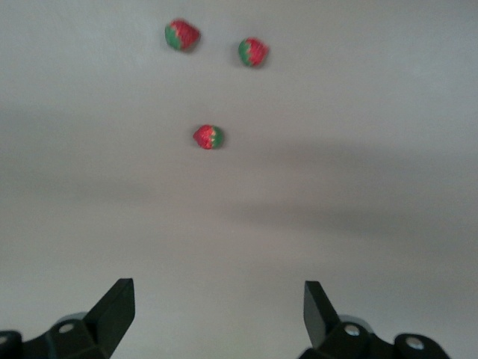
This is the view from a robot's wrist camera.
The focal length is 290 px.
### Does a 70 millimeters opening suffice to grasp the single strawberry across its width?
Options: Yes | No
Yes

